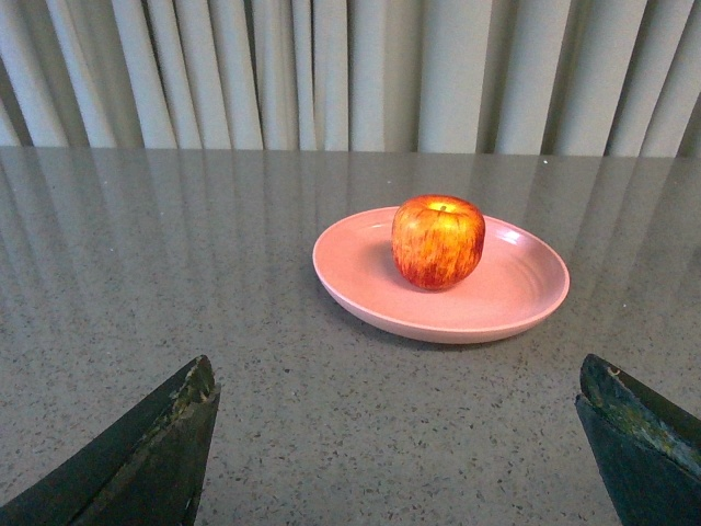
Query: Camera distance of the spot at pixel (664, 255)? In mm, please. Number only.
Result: 412
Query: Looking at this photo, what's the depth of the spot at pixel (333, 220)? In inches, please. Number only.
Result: 18.5
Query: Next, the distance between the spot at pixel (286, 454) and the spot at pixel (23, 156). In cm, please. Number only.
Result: 70.6
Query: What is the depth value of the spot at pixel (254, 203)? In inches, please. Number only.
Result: 20.2
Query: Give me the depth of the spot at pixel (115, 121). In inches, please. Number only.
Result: 27.9
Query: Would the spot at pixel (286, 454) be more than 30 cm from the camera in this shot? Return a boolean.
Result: False
